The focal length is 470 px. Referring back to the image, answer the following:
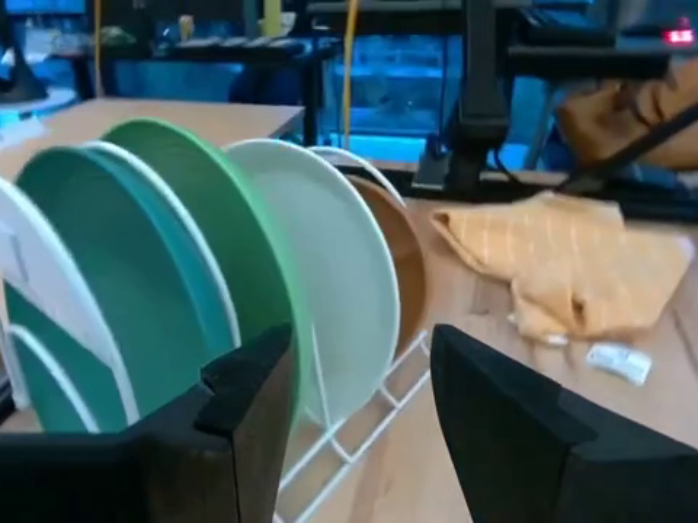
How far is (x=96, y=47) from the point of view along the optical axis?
7.344 feet

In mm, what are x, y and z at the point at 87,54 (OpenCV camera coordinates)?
(-1338, -1064, 2295)

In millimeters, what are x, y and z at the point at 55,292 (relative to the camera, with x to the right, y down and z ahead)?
(-135, 14, 204)

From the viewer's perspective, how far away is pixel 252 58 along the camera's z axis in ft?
7.03

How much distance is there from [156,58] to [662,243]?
2.33 meters

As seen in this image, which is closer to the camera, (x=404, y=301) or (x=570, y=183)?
(x=404, y=301)

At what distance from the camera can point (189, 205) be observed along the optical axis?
241 mm

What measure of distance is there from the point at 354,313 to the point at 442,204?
1.653 ft

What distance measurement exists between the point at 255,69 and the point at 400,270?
7.109ft

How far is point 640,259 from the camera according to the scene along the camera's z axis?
2.089 ft

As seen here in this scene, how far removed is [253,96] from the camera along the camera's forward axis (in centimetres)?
233.8

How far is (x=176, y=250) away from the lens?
21.6cm

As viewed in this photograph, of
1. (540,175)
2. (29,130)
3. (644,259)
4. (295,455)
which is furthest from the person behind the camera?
(29,130)

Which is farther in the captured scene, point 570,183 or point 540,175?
point 540,175

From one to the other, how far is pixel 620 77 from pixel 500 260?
2.234 ft

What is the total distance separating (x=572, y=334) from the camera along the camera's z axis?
51.1 cm

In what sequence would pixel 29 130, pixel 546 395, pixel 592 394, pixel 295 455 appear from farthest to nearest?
pixel 29 130
pixel 592 394
pixel 295 455
pixel 546 395

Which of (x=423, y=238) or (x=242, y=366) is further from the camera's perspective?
(x=423, y=238)

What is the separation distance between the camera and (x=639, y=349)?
49.7 centimetres

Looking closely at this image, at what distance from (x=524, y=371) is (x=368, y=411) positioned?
13.75 inches

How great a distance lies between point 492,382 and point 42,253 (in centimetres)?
19.9

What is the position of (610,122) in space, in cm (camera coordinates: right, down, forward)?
(78.7, -42.1, 149.9)

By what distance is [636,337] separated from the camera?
512 millimetres
